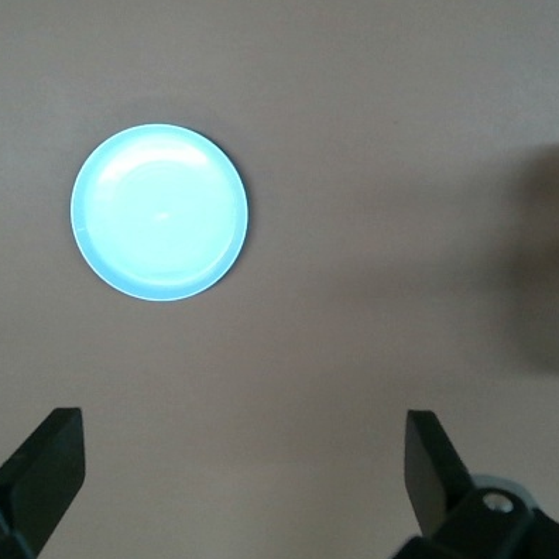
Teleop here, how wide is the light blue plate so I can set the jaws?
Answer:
187 millimetres
